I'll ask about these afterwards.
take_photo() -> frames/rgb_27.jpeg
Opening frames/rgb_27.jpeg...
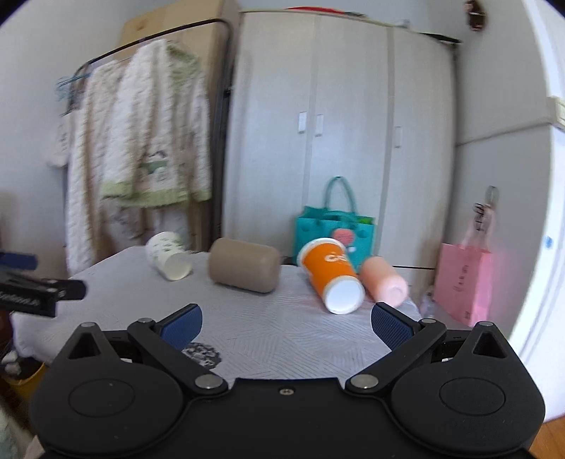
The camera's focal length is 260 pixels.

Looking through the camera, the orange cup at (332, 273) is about thirty-eight centimetres away.
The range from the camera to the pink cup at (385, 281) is thirty-nine centimetres.
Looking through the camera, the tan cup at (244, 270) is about forty centimetres away.
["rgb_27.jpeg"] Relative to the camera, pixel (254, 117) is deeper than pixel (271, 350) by seventy-four centimetres.
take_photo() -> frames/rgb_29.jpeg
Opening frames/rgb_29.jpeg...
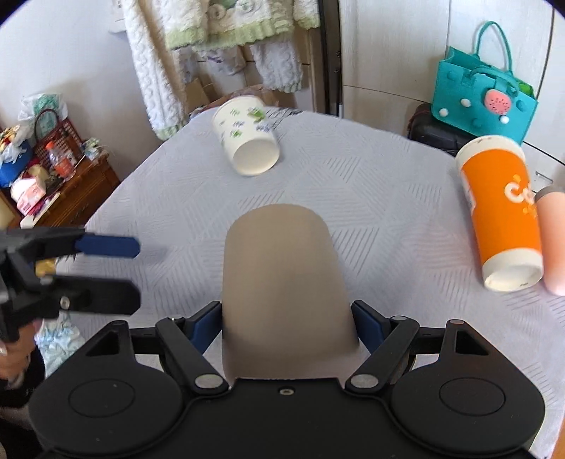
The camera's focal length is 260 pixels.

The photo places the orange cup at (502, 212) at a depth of sixteen centimetres.
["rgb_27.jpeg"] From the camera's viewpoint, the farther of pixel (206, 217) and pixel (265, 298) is pixel (206, 217).
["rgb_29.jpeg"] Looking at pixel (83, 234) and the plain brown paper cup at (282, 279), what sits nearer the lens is the plain brown paper cup at (282, 279).
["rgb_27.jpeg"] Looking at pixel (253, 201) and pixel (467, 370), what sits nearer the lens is pixel (467, 370).
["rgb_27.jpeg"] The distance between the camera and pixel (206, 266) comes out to fifty centimetres.
